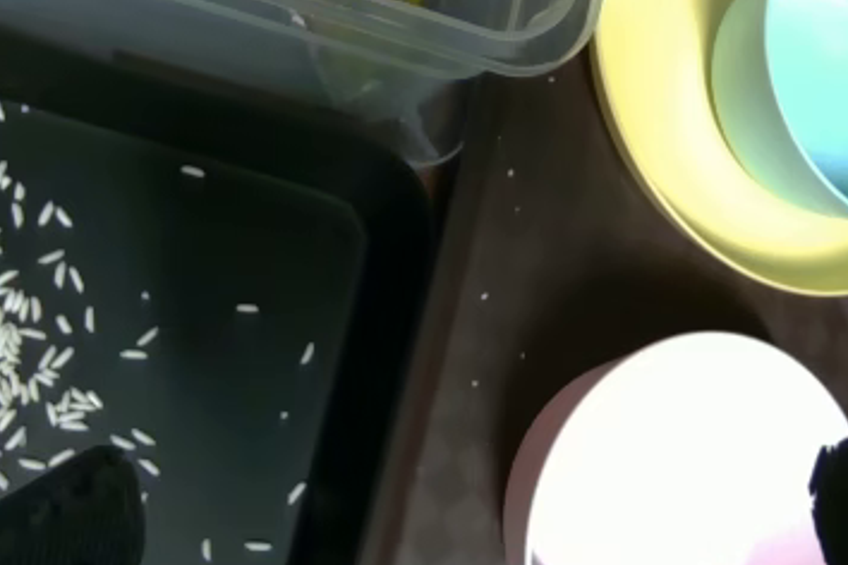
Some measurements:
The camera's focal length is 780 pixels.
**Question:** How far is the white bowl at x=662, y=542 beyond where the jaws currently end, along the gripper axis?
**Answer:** Roughly 117mm.

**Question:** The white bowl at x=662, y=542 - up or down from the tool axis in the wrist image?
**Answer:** I'd say down.

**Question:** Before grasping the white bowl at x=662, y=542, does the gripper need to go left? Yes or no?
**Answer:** no

